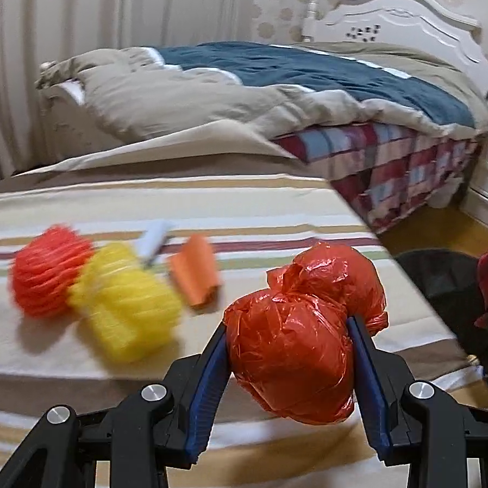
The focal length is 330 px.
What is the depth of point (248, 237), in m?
0.284
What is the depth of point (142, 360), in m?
0.176
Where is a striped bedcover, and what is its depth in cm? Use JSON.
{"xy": [305, 480], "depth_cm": 13.4}
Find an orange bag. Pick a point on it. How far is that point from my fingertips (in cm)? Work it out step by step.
Where the fingertips would meet: pixel (286, 333), depth: about 13.1 cm
Orange bag: pixel (289, 345), depth: about 9.3 cm
Forward = object depth - fingertip depth = 9.3 - 13.1 = -3.8 cm
Right of the fingertips: about 0.1 cm
Down from the fingertips: about -0.6 cm
Total distance = sqrt(forward^2 + right^2 + down^2) = sqrt((-3.8)^2 + 0.1^2 + (-0.6)^2) = 3.8 cm
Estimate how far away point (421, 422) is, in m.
0.066
